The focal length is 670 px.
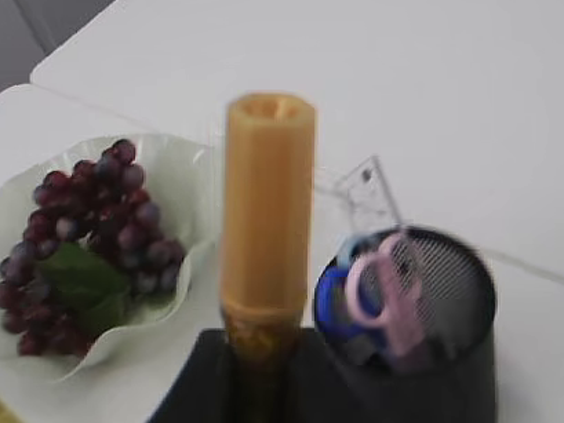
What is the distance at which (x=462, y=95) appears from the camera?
552 millimetres

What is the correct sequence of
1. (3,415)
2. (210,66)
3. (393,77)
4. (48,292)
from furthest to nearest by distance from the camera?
(210,66), (393,77), (48,292), (3,415)

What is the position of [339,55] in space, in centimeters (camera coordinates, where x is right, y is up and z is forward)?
(5.4, 14.6, 63.3)

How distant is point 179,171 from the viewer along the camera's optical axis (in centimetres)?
51.5

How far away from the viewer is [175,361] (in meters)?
0.447

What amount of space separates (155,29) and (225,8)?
84 mm

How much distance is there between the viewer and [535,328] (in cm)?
40.0

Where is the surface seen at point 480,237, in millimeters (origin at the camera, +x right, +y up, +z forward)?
(131, -17, 453)

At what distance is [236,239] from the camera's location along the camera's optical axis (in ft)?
0.318

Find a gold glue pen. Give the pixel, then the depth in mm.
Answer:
(268, 207), 93 mm

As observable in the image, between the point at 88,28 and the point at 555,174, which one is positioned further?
the point at 88,28

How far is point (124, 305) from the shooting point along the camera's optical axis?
0.466 m

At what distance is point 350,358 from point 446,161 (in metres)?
0.234

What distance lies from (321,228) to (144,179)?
0.135m

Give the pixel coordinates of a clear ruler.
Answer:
(366,189)

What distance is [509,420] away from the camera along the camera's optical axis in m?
0.369

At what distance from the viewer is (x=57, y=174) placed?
1.563 feet

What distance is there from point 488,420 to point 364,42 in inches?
15.53

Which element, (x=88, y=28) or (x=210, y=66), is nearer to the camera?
(x=210, y=66)
